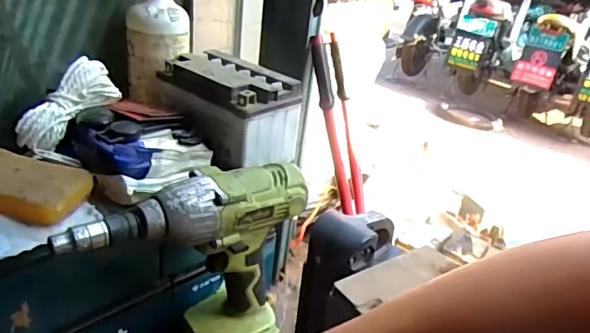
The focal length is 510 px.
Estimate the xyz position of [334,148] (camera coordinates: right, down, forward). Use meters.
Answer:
(0.073, -0.033, 0.923)

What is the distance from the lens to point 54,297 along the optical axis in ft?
1.454

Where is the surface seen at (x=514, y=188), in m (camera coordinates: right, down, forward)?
(0.747, 0.076, 1.716)

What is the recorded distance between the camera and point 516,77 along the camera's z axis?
2.604 m

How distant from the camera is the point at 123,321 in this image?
1.698 feet

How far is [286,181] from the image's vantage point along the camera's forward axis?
1.542ft

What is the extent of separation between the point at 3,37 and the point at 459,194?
1317 mm

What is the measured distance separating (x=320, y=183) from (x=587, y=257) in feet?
3.903

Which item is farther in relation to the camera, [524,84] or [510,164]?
[524,84]

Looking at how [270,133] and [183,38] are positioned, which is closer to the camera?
[270,133]

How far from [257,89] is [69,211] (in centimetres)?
20.6

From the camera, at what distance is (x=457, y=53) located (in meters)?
2.709

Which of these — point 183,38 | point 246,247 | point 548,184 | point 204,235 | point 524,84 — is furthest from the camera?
point 524,84

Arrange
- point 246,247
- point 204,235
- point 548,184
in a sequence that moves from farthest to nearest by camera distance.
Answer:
point 548,184 → point 246,247 → point 204,235

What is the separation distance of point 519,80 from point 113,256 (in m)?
2.548

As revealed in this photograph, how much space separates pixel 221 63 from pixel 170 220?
239 millimetres

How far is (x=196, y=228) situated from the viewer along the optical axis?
40.9 cm

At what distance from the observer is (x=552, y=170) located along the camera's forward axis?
2.001 m

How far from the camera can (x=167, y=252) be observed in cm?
53.5

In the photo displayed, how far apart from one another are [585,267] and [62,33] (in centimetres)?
56.0

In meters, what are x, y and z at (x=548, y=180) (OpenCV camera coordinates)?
(0.954, 0.053, 1.891)

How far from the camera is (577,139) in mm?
2601

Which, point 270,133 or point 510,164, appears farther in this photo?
point 510,164
